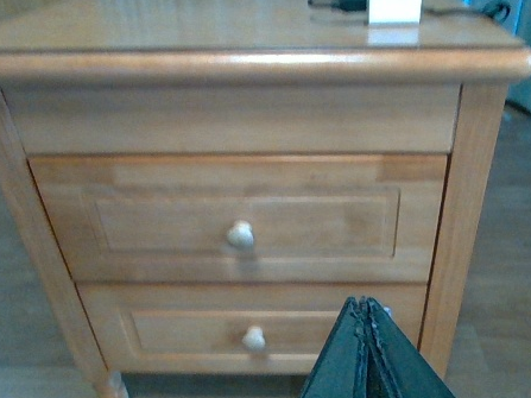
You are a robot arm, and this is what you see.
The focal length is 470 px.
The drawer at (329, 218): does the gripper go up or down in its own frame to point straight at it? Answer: down
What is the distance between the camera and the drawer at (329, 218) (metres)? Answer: 0.442
